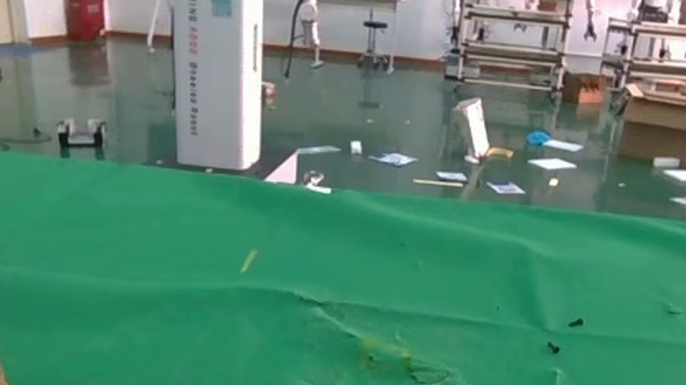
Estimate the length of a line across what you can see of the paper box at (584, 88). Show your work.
True span ≈ 41.2 cm
Edges: (564, 88), (605, 88)
Span in the image = 605 - 564 = 41 px
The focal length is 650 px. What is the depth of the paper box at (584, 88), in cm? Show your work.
Depth = focal length · true span / span in the image = 650 · 41.2 / 41 = 653.2 cm
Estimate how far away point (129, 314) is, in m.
0.507
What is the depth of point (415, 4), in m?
6.796
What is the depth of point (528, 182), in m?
3.702
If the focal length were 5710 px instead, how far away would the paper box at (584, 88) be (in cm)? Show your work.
Depth = focal length · true span / span in the image = 5710 · 41.2 / 41 = 5737.9 cm
